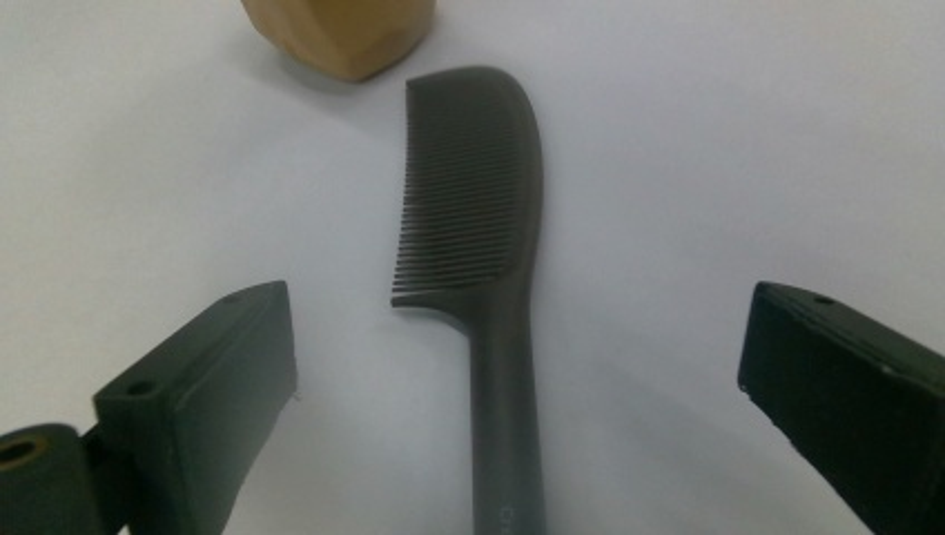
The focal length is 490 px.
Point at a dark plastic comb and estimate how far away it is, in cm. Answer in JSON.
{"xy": [473, 154], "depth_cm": 18.2}
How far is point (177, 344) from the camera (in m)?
0.070
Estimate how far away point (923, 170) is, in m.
0.157
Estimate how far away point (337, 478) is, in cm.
14.6
